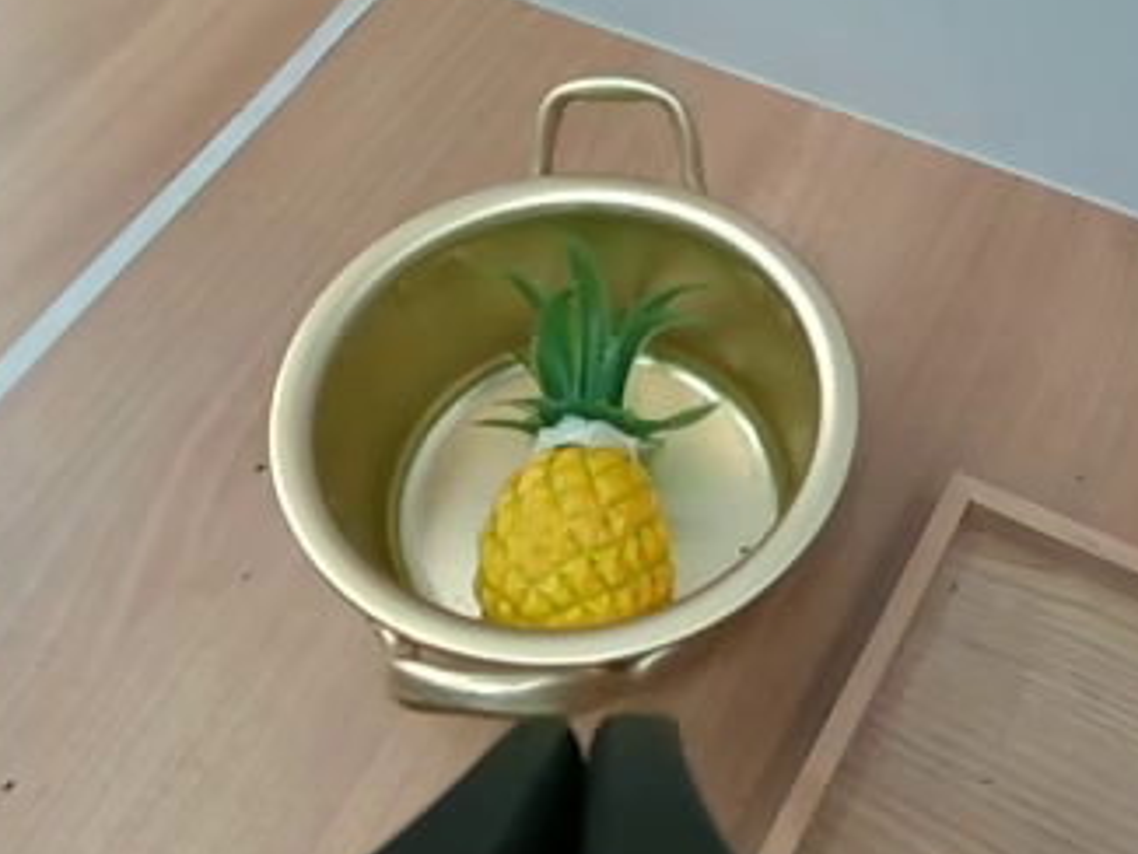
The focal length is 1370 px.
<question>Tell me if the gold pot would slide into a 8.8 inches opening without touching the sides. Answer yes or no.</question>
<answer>Yes</answer>
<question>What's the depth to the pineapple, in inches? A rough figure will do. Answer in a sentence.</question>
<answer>The depth is 15 inches.</answer>
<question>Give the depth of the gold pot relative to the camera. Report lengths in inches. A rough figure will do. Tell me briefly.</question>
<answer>Around 17 inches.</answer>
